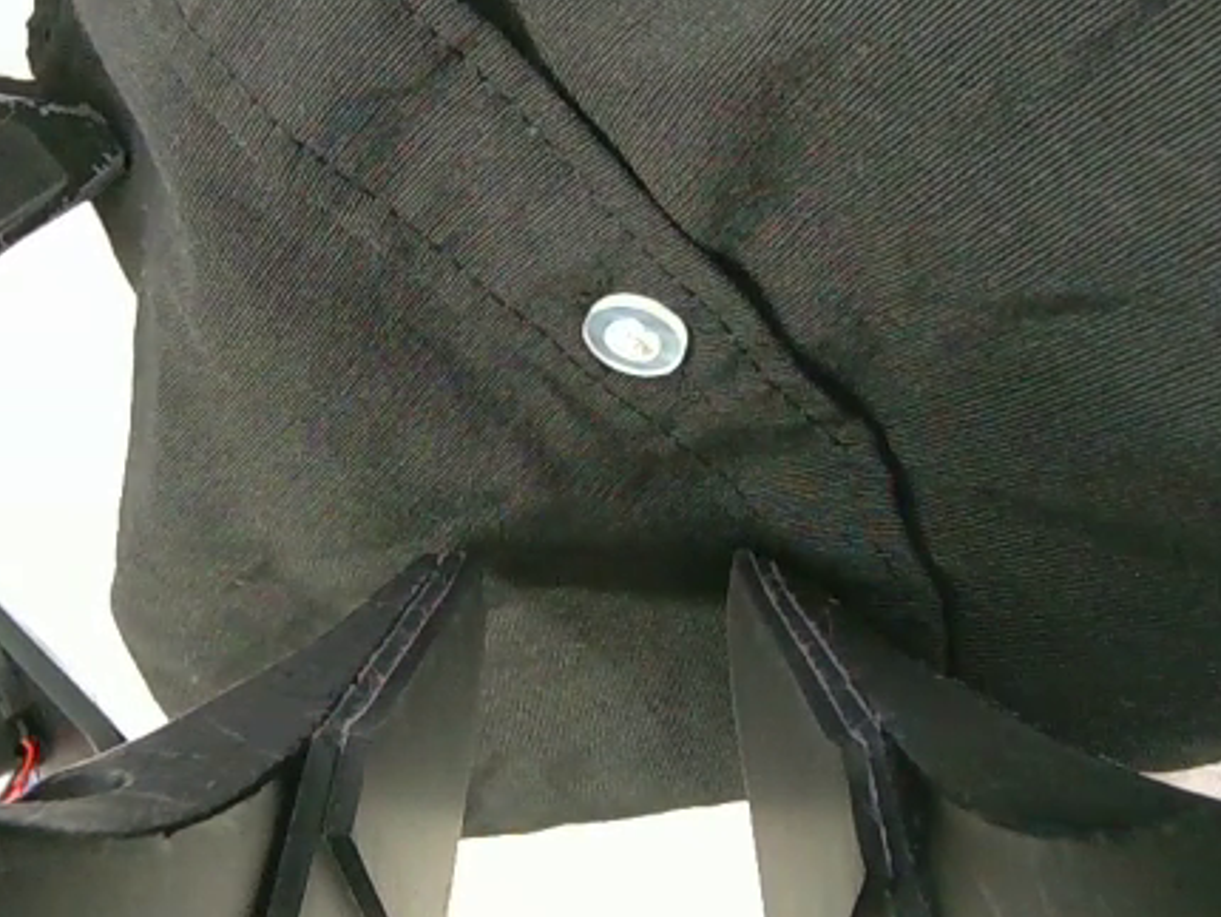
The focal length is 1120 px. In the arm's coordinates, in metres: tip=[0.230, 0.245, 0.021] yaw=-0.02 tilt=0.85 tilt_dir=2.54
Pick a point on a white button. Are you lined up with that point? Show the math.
White button: at (634, 336)
Spot straight below the gripper: (598, 558)
Offset right in the image ≈ 0.009 m
Offset up in the image ≈ 0.035 m
Image right, in the arm's axes = (cos(yaw), sin(yaw)) = (cos(-0.02), sin(-0.02)) = (1.000, -0.020)
Image up, in the arm's axes = (-sin(yaw), cos(yaw)) = (0.020, 1.000)
Move = offset right × image right + offset up × image up = 0.009 × (1.000, -0.020) + 0.035 × (0.020, 1.000) = (0.010, 0.035) m
New position = tip + move = (0.230, 0.245) + (0.010, 0.035) = (0.240, 0.280) m
Length of the move = √(0.010² + 0.035²) = 0.036 m
Lined up (within 0.02 m)? 0.036 ≥ 0.02, so no
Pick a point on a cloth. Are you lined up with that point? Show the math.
Cloth: at (1046, 109)
Spot straight below the gripper: (598, 558)
Offset right in the image ≈ 0.049 m
Offset up in the image ≈ 0.065 m
Image right, in the arm's axes = (cos(yaw), sin(yaw)) = (cos(-0.02), sin(-0.02)) = (1.000, -0.020)
Image up, in the arm's axes = (-sin(yaw), cos(yaw)) = (0.020, 1.000)
Move = offset right × image right + offset up × image up = 0.049 × (1.000, -0.020) + 0.065 × (0.020, 1.000) = (0.050, 0.064) m
New position = tip + move = (0.230, 0.245) + (0.050, 0.064) = (0.280, 0.309) m
Length of the move = √(0.050² + 0.064²) = 0.081 m
Lined up (within 0.02 m)? 0.081 ≥ 0.02, so no
